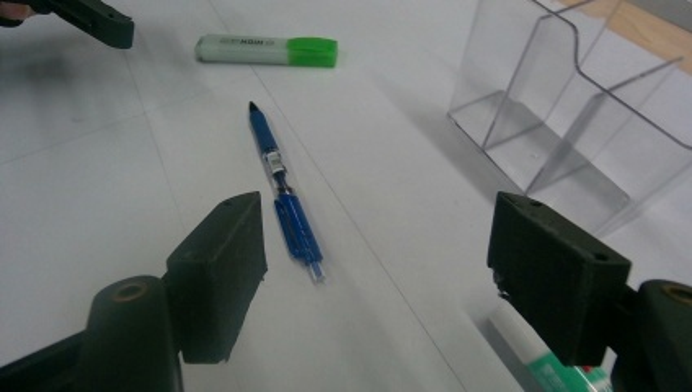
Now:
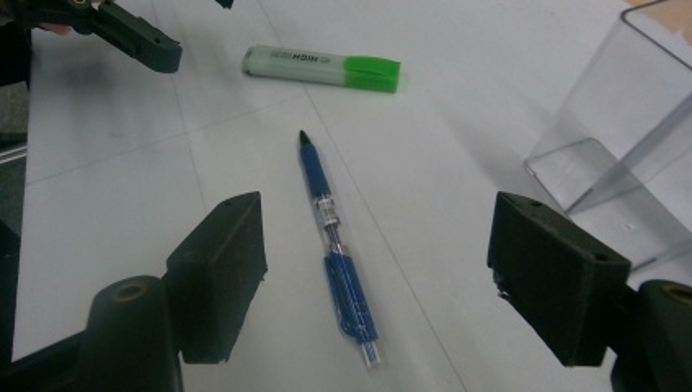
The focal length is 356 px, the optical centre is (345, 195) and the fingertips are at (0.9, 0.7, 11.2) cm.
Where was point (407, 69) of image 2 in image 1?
[344, 48]
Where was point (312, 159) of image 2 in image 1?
[260, 122]
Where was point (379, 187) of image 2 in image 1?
[321, 141]
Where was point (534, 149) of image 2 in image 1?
[452, 100]
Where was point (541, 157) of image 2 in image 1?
[460, 108]
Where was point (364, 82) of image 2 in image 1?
[306, 60]
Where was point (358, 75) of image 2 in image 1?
[300, 54]
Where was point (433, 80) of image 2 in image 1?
[367, 55]
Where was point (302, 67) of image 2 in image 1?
[250, 50]
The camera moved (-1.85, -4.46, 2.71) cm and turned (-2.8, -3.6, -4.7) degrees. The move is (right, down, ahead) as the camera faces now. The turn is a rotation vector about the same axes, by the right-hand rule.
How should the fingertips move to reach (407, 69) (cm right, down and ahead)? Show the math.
Match in image 1: (344, 48)
Lens distortion: small
With the camera's turn undone = (344, 48) rotated by (2.8, 3.6, 4.7) degrees = (380, 28)
Disparity in y = 28 - 69 = -41 px
Pixels from centre = 28 - 195 = -167 px
Depth = (focal length * move down - pixels from centre * move ahead) / disparity = (356 * (-4.46) - (-167) * 2.71) / (-41) = (-1587.76 - (-452.57)) / (-41) = -1135.19 / (-41) = 27.7 cm
Right of the camera = (x - centre x) * depth / focal length = (407 - 345) * 27.7 / 356 = 4.8 cm
Down from the camera = (y - centre y) * depth / focal length = (69 - 195) * 27.7 / 356 = -9.8 cm
From the fingertips = (right, down, depth) - fingertips = (4.8, -9.8, 27.7) - (0.9, 0.7, 11.2) = (3.9, -10.5, 16.5) cm
If I closed now, would that point be between the fingertips? no
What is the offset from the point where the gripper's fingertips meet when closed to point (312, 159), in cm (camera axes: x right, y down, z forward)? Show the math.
Match in image 1: (260, 122)
Lens distortion: small
With the camera's turn undone = (260, 122) rotated by (2.8, 3.6, 4.7) degrees = (289, 99)
Disparity in y = 99 - 159 = -60 px
Pixels from centre = 99 - 195 = -96 px
Depth = (focal length * move down - pixels from centre * move ahead) / disparity = (356 * (-4.46) - (-96) * 2.71) / (-60) = (-1587.76 - (-260.16)) / (-60) = -1327.6 / (-60) = 22.1 cm
Right of the camera = (x - centre x) * depth / focal length = (312 - 345) * 22.1 / 356 = -2.0 cm
Down from the camera = (y - centre y) * depth / focal length = (159 - 195) * 22.1 / 356 = -2.2 cm
From the fingertips = (right, down, depth) - fingertips = (-2.0, -2.2, 22.1) - (0.9, 0.7, 11.2) = (-2.9, -2.9, 10.9) cm
If I closed now, would that point be between the fingertips? no
